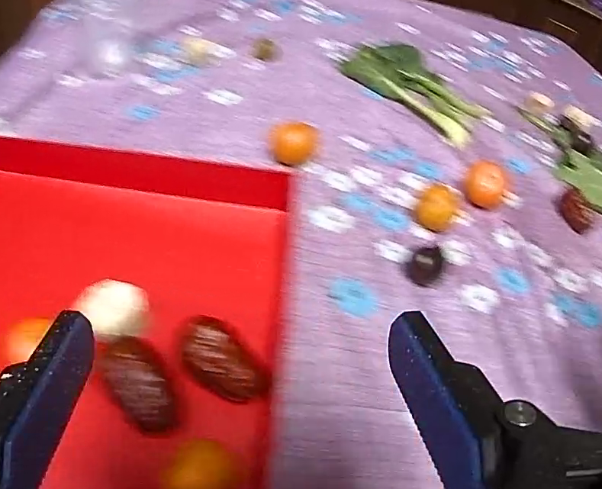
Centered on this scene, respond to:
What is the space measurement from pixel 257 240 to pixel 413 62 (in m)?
0.308

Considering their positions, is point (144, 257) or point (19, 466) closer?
point (19, 466)

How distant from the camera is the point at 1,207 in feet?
0.897

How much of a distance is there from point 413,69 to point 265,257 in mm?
306

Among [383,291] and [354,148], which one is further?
[354,148]

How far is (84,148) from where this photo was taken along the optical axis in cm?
28.3

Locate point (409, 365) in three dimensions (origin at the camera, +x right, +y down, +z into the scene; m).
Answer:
(0.025, 0.028, 0.103)

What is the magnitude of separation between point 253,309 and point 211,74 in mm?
277

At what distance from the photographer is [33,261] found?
0.821 ft

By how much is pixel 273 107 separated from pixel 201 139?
0.270 feet

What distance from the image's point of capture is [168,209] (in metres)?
0.299

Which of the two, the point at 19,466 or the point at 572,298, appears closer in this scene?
the point at 19,466

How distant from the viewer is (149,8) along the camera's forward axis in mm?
534

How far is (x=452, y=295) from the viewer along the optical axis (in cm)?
28.8

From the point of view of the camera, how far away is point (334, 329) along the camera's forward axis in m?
0.260

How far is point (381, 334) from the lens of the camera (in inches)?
10.31

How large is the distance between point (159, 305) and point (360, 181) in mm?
179

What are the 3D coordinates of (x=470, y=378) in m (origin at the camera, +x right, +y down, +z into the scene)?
(0.034, 0.027, 0.088)

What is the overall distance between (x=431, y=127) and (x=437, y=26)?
12.36 inches

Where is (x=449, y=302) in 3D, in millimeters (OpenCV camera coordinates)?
(94, 37, 284)

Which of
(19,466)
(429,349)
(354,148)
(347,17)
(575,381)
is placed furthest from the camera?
(347,17)

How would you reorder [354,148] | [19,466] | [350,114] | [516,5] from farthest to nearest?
[516,5] → [350,114] → [354,148] → [19,466]

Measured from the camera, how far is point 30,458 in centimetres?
6.7
